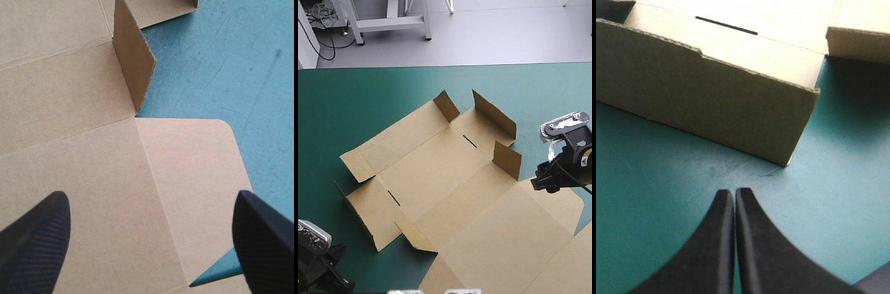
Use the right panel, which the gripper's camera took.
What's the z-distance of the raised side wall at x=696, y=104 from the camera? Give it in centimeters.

18.8 centimeters

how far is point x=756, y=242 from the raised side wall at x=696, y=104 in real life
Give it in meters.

0.124 meters

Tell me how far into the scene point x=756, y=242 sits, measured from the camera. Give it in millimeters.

80 millimeters

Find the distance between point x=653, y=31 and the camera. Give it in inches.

10.4 inches

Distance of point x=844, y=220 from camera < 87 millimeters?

no

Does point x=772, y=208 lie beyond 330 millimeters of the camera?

no

